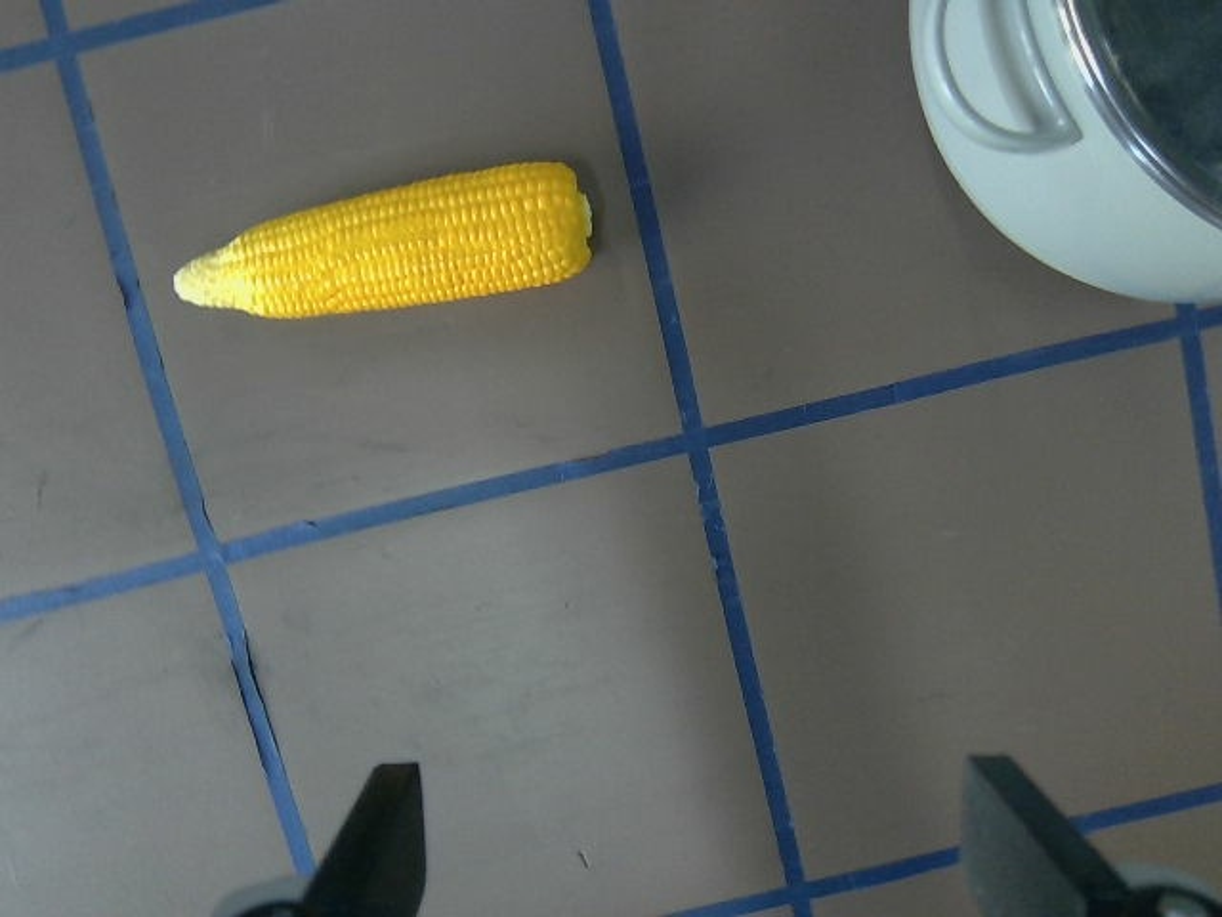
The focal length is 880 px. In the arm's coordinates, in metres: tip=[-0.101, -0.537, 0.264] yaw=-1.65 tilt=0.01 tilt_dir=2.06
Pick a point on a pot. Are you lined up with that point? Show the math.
Pot: pixel (1075, 109)
Where the gripper would land: (645, 521)
Gap right in the image ≈ 0.132 m
Gap up in the image ≈ 0.153 m
Image right, in the arm's axes = (cos(yaw), sin(yaw)) = (cos(-1.65), sin(-1.65)) = (-0.079, -0.997)
Image up, in the arm's axes = (-sin(yaw), cos(yaw)) = (0.997, -0.079)
Move = gap right × image right + gap up × image up = 0.132 × (-0.079, -0.997) + 0.153 × (0.997, -0.079) = (0.142, -0.144) m
New position = tip + move = (-0.101, -0.537) + (0.142, -0.144) = (0.041, -0.681) m
Length of the move = √(0.142² + (-0.144)²) = 0.202 m
Lined up (within 0.02 m)? 0.202 ≥ 0.02, so no
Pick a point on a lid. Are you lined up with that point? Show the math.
Lid: pixel (1159, 128)
Where the gripper would land: (645, 521)
Gap right in the image ≈ 0.158 m
Gap up in the image ≈ 0.146 m
Image right, in the arm's axes = (cos(yaw), sin(yaw)) = (cos(-1.65), sin(-1.65)) = (-0.079, -0.997)
Image up, in the arm's axes = (-sin(yaw), cos(yaw)) = (0.997, -0.079)
Move = gap right × image right + gap up × image up = 0.158 × (-0.079, -0.997) + 0.146 × (0.997, -0.079) = (0.133, -0.169) m
New position = tip + move = (-0.101, -0.537) + (0.133, -0.169) = (0.032, -0.706) m
Length of the move = √(0.133² + (-0.169)²) = 0.215 m
Lined up (within 0.02 m)? 0.215 ≥ 0.02, so no
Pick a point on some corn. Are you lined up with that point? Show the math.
Corn: pixel (506, 228)
Where the gripper would land: (645, 521)
Gap right in the image ≈ -0.058 m
Gap up in the image ≈ 0.131 m
Image right, in the arm's axes = (cos(yaw), sin(yaw)) = (cos(-1.65), sin(-1.65)) = (-0.079, -0.997)
Image up, in the arm's axes = (-sin(yaw), cos(yaw)) = (0.997, -0.079)
Move = gap right × image right + gap up × image up = -0.058 × (-0.079, -0.997) + 0.131 × (0.997, -0.079) = (0.135, 0.047) m
New position = tip + move = (-0.101, -0.537) + (0.135, 0.047) = (0.034, -0.490) m
Length of the move = √(0.135² + 0.047²) = 0.143 m
Lined up (within 0.02 m)? 0.143 ≥ 0.02, so no
